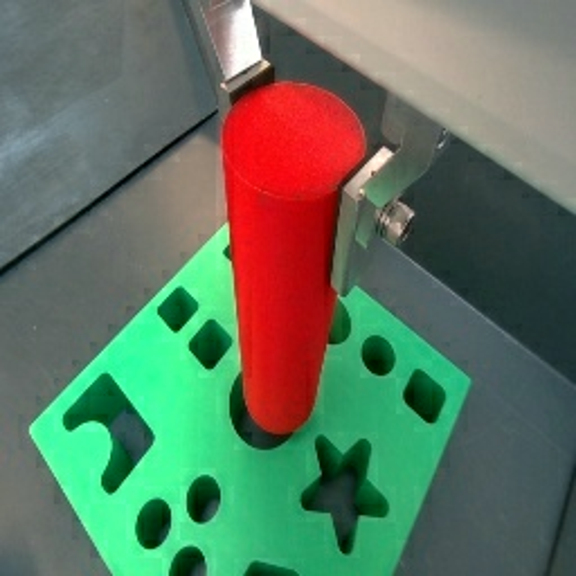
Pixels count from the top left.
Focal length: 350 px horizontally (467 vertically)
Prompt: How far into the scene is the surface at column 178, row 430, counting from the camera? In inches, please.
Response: Approx. 9.6in

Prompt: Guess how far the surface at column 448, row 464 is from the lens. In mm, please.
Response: Approx. 284mm

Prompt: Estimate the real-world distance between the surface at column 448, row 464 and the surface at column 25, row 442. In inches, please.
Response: Approx. 13.7in

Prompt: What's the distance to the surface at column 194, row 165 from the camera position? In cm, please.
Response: Approx. 44.8cm

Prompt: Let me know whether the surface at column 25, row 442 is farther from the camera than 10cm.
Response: Yes

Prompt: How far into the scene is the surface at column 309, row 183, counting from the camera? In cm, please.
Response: Approx. 11.1cm

